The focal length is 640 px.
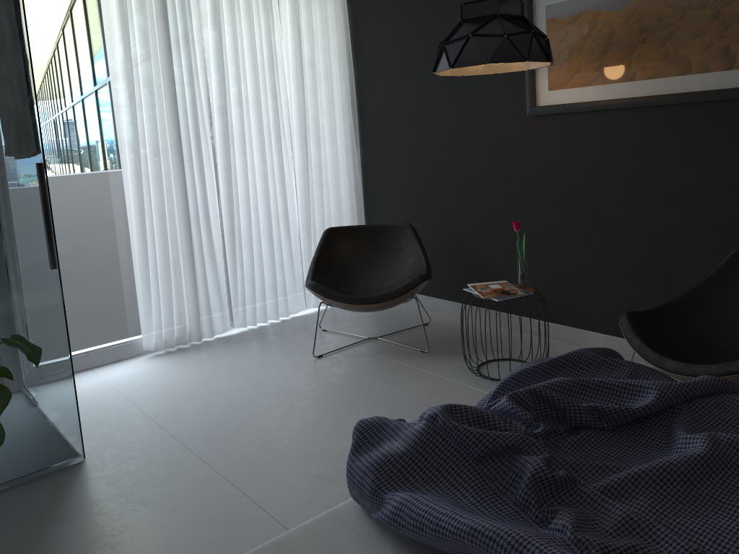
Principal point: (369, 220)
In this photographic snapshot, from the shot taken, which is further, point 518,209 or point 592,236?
point 518,209

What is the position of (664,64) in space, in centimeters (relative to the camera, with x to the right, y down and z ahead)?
(143, -75, 308)

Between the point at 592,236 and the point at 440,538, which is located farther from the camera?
the point at 592,236

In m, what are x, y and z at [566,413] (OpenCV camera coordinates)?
(0.47, 0.46, 1.53)

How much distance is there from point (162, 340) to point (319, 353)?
1041 millimetres

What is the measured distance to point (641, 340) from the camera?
2563 mm

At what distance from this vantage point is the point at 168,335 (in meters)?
4.10

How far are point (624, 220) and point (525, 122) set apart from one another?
818mm

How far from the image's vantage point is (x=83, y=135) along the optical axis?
3.82m

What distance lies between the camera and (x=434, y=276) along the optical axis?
454 cm

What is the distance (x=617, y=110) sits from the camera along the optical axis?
3308mm

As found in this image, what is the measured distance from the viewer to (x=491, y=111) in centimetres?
395

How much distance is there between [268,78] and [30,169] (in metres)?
2.19

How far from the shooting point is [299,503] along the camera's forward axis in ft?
7.51

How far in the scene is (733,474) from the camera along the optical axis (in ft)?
4.36

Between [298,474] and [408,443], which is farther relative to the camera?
[298,474]

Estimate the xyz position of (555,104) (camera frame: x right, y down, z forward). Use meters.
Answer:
(1.04, -0.64, 3.55)

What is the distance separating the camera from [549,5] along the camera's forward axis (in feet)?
11.5

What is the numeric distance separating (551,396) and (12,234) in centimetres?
211

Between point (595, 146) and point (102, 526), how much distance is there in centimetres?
287

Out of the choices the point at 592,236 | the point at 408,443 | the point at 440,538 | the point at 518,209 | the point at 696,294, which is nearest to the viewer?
the point at 440,538

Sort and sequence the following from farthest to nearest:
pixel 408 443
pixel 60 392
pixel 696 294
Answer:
pixel 696 294, pixel 60 392, pixel 408 443

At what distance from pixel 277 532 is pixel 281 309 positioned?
2.58 m
